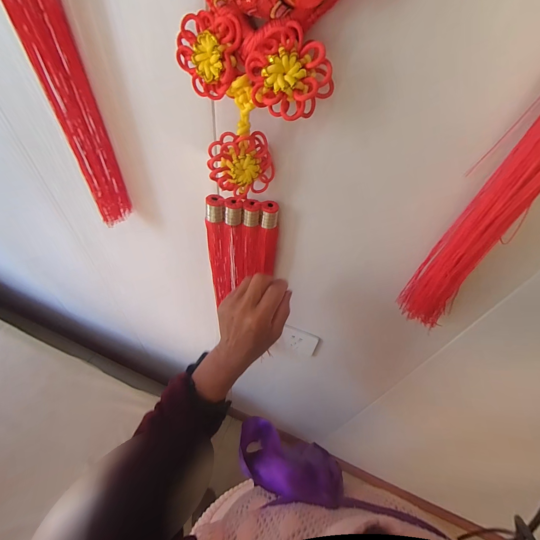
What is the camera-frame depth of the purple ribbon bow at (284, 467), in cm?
29.0
